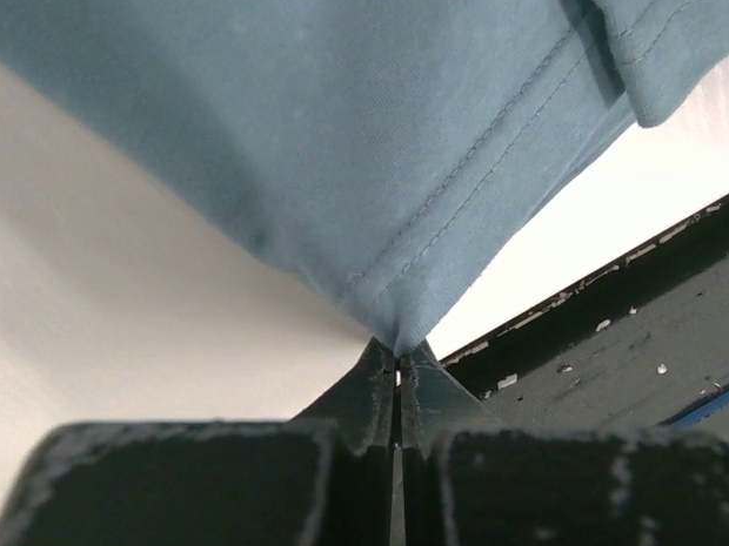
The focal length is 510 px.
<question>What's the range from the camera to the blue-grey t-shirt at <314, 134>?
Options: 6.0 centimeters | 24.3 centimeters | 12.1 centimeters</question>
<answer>12.1 centimeters</answer>
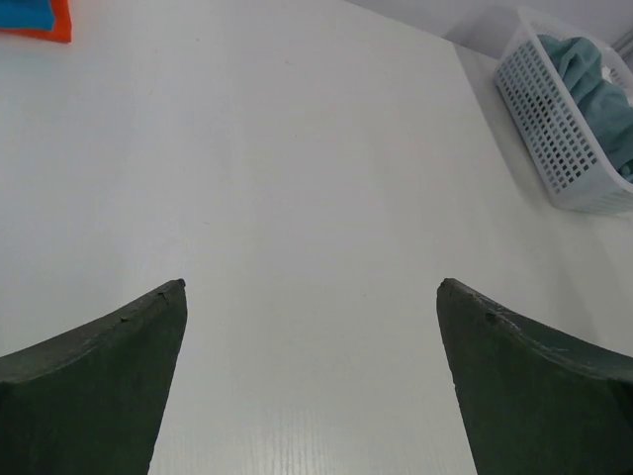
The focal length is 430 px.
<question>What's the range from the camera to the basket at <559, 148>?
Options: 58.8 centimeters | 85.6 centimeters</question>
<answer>58.8 centimeters</answer>
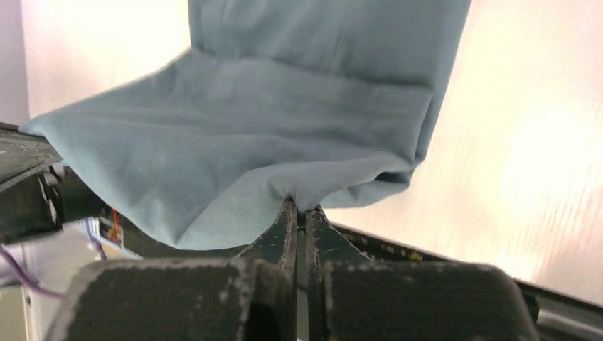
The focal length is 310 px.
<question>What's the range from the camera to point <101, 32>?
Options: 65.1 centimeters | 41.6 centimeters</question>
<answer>41.6 centimeters</answer>
